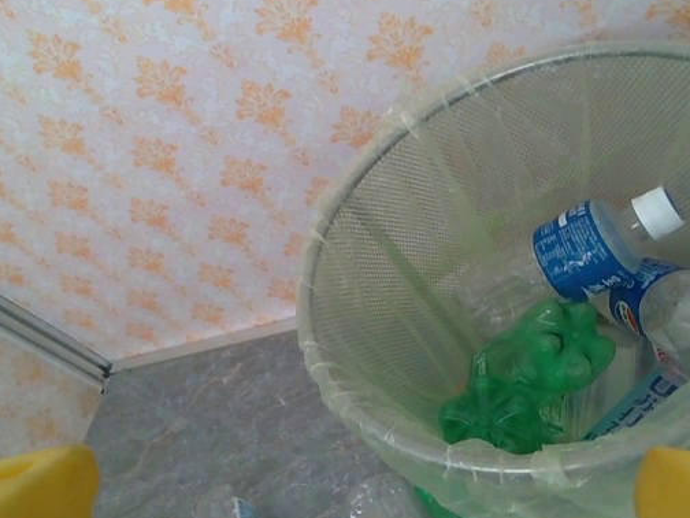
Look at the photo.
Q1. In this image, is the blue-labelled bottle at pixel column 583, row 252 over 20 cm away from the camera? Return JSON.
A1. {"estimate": true}

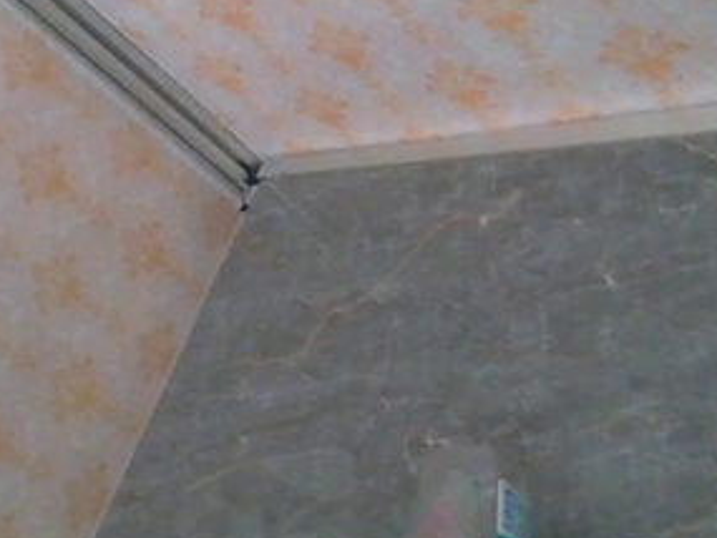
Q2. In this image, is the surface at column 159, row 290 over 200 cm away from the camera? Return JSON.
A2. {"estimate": false}

